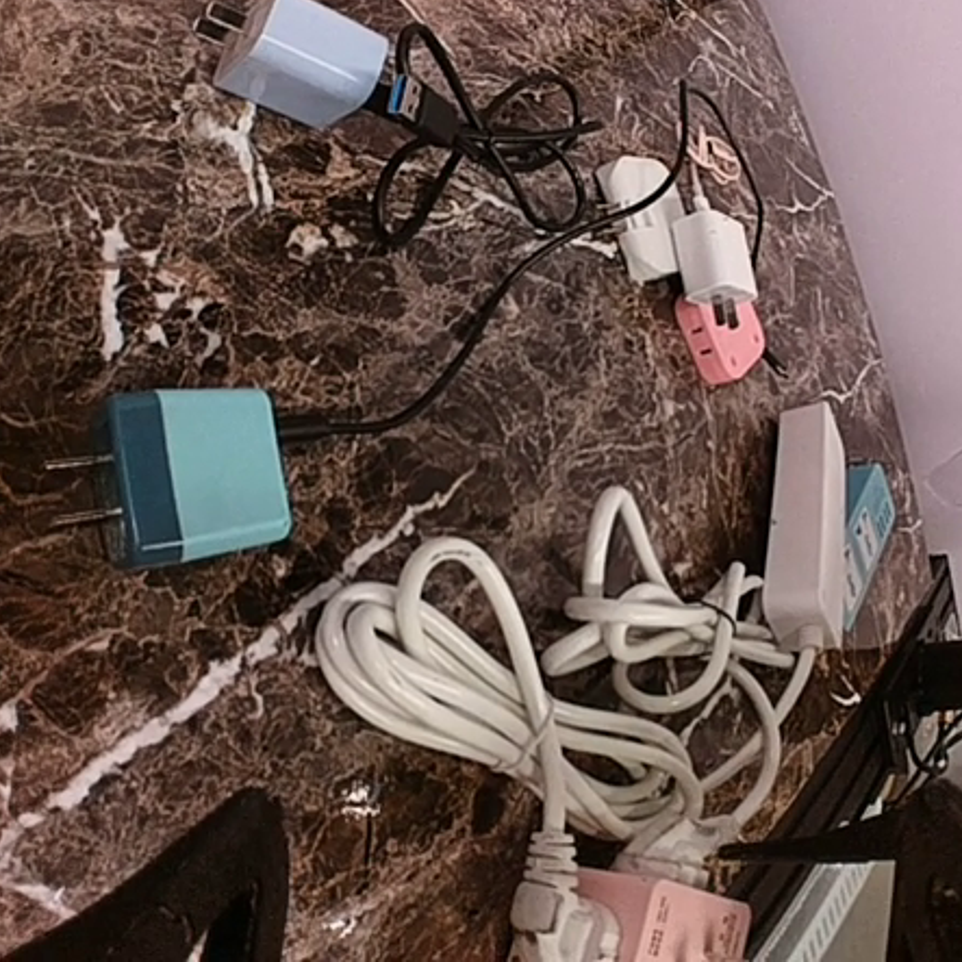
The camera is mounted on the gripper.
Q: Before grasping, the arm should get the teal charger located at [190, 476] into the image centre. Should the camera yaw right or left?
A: left
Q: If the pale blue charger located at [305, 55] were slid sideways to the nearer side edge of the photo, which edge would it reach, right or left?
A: left
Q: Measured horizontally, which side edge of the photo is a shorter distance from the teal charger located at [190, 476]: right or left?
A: left
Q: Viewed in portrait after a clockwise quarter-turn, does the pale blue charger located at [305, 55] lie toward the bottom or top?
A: top
